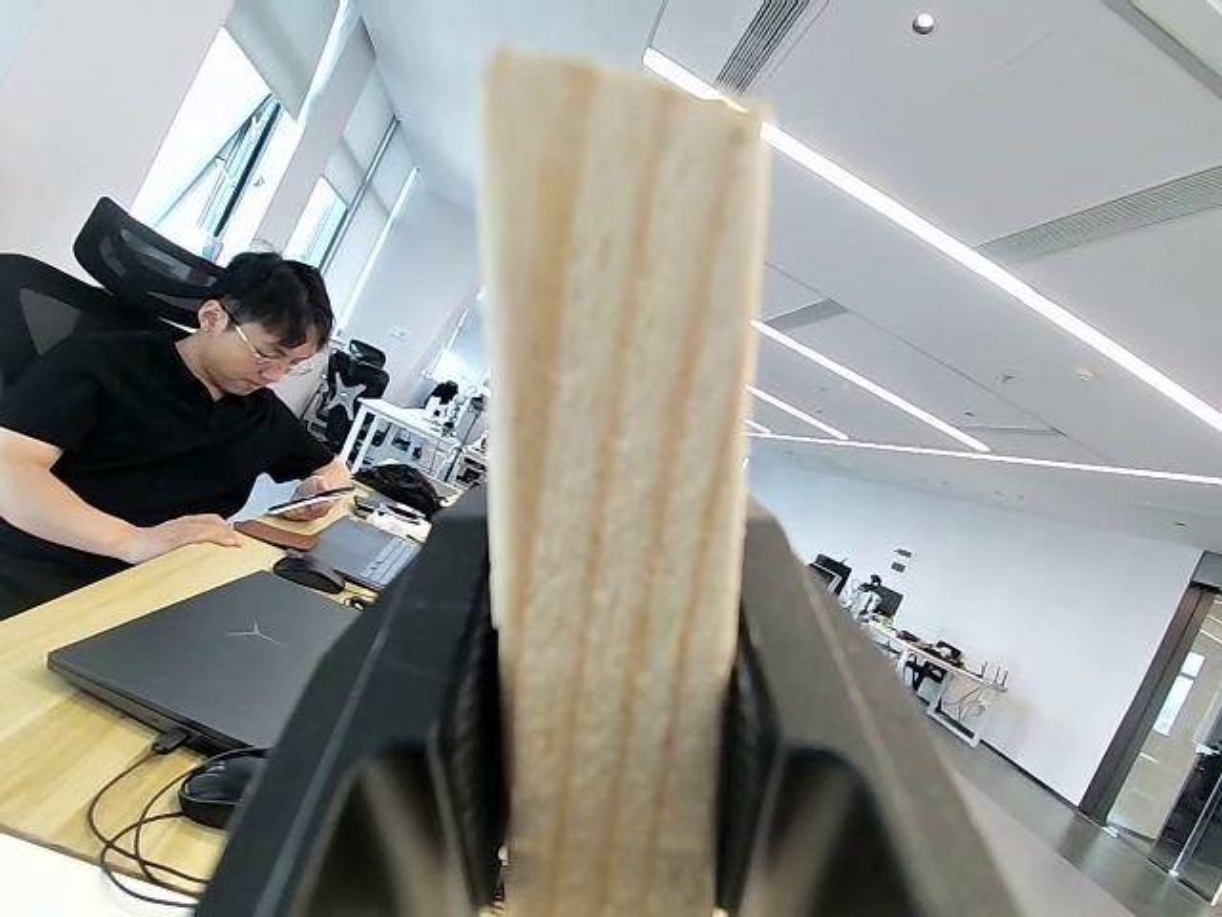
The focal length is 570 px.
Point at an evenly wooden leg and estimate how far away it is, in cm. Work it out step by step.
Pixel: (625, 186)
Edges: (490, 484), (744, 494)
Size in pixels = √((744 − 490)² + (494 − 484)²) = 254 px
Physical size ≈ 2.6 cm
Distance from the camera = focal length × physical size / size in pixels = 570 × 2.6 / 254 = 5.8 cm
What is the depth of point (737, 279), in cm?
5.8
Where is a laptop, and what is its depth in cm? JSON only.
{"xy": [214, 667], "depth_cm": 57.4}
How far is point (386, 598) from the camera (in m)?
0.065
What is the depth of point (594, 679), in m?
0.062
